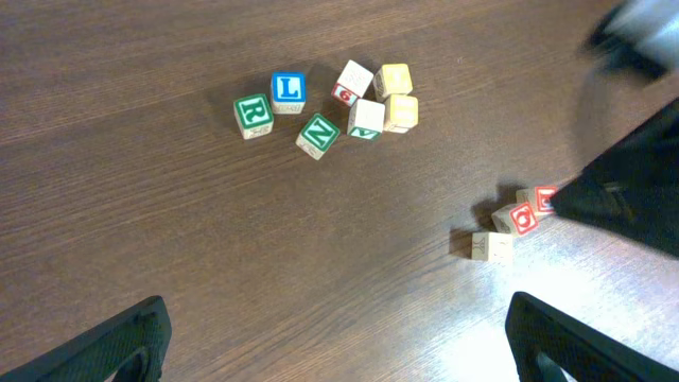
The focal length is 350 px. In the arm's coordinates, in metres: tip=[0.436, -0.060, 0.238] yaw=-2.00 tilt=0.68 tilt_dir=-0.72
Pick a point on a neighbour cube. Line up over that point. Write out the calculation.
Neighbour cube: pixel (319, 133)
Spot straight below the gripper: (279, 274)
Error right in the image ≈ 0.031 m
Error up in the image ≈ 0.135 m
Image right, in the arm's axes = (cos(yaw), sin(yaw)) = (cos(-2.00), sin(-2.00)) = (-0.416, -0.909)
Image up, in the arm's axes = (-sin(yaw), cos(yaw)) = (0.909, -0.416)
Move = error right × image right + error up × image up = 0.031 × (-0.416, -0.909) + 0.135 × (0.909, -0.416) = (0.110, -0.084) m
New position = tip + move = (0.436, -0.060) + (0.110, -0.084) = (0.546, -0.144) m
Length of the move = √(0.110² + (-0.084)²) = 0.138 m
Lined up to begin with (within 0.02 m)? 0.138 ≥ 0.02, so no
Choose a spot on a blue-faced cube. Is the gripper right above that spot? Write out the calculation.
Blue-faced cube: pixel (289, 86)
Spot straight below the gripper: (279, 274)
Error right in the image ≈ -0.001 m
Error up in the image ≈ 0.179 m
Image right, in the arm's axes = (cos(yaw), sin(yaw)) = (cos(-2.00), sin(-2.00)) = (-0.416, -0.909)
Image up, in the arm's axes = (-sin(yaw), cos(yaw)) = (0.909, -0.416)
Move = error right × image right + error up × image up = -0.001 × (-0.416, -0.909) + 0.179 × (0.909, -0.416) = (0.163, -0.074) m
New position = tip + move = (0.436, -0.060) + (0.163, -0.074) = (0.599, -0.134) m
Length of the move = √(0.163² + (-0.074)²) = 0.179 m
Lined up (within 0.02 m)? 0.179 ≥ 0.02, so no
